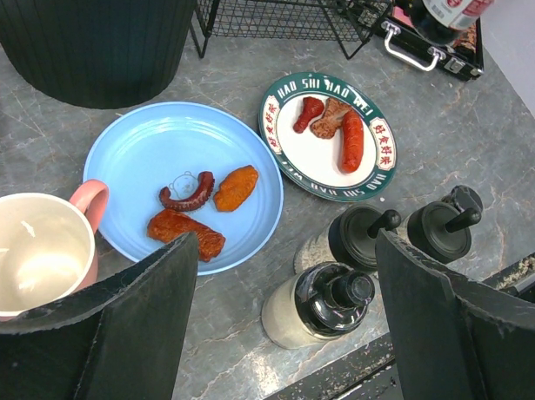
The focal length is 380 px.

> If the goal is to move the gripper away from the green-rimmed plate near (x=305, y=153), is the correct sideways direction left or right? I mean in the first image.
Left.
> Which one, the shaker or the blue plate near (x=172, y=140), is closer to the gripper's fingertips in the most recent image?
The shaker.
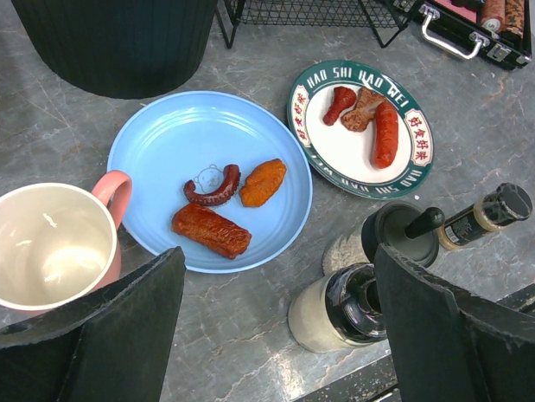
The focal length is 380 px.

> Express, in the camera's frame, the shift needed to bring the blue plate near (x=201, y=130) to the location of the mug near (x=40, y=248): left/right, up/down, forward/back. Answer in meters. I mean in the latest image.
Left 0.097 m, down 0.116 m, back 0.119 m.
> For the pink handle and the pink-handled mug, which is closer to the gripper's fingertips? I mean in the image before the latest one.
The pink handle.
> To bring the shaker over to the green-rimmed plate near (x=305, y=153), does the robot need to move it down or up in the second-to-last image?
Up.
